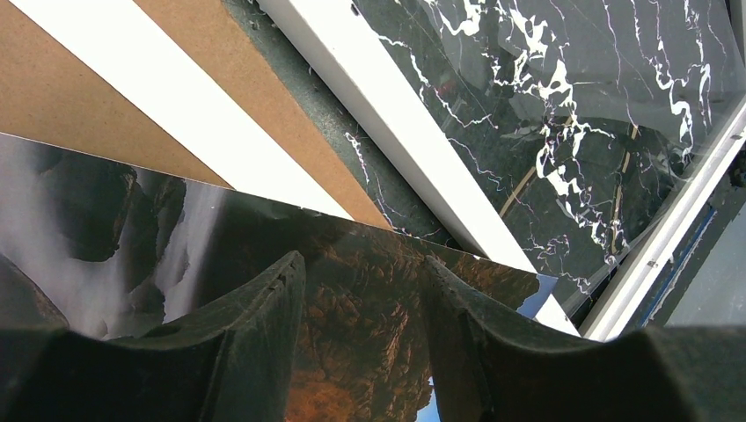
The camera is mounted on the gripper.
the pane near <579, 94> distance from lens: 0.25 meters.
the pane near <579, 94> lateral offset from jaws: 0.15 meters right.
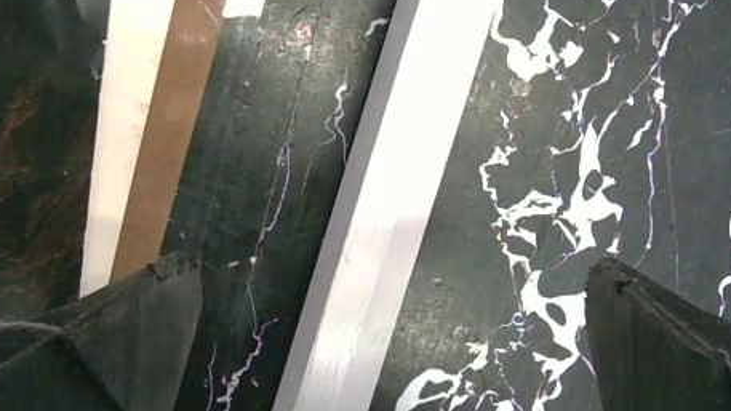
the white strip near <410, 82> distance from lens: 0.19 meters.
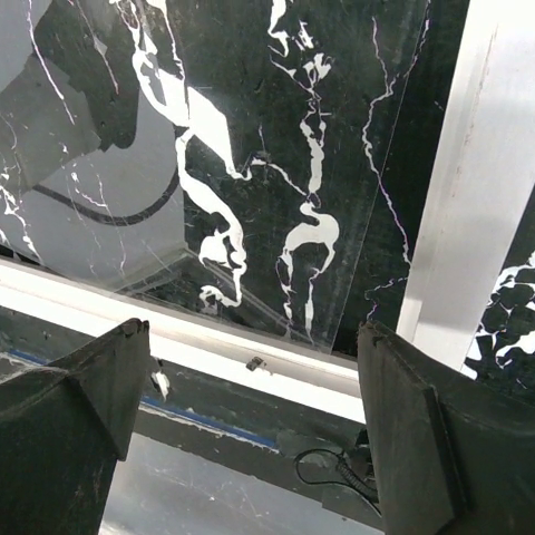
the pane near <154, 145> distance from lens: 0.18 meters.
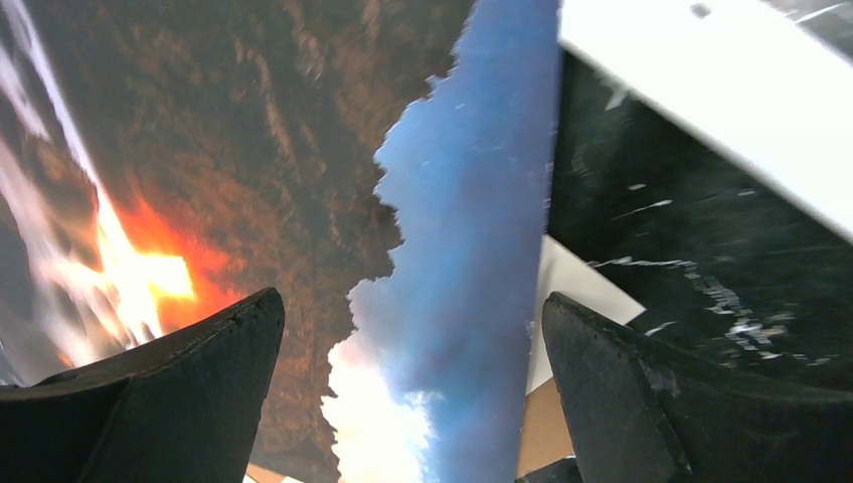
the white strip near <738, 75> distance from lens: 0.09 meters.
